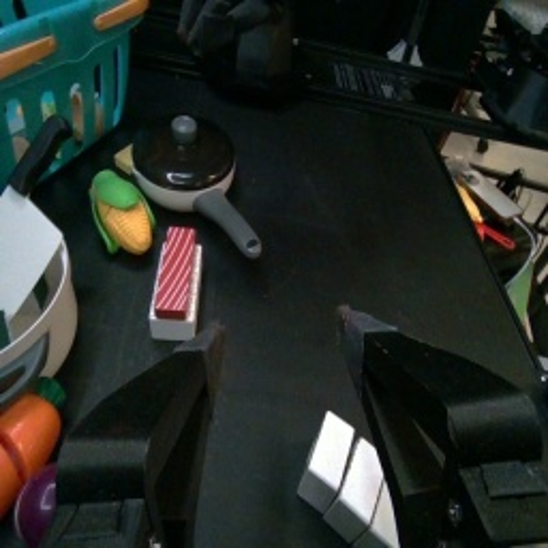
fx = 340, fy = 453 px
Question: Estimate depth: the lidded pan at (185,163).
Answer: 34cm

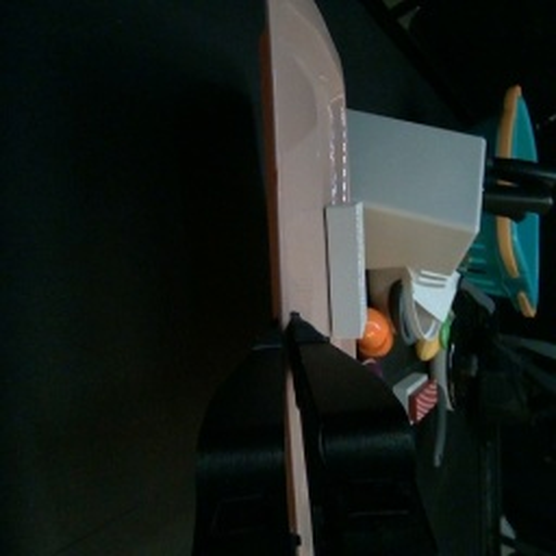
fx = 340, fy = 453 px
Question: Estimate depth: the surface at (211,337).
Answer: 23cm

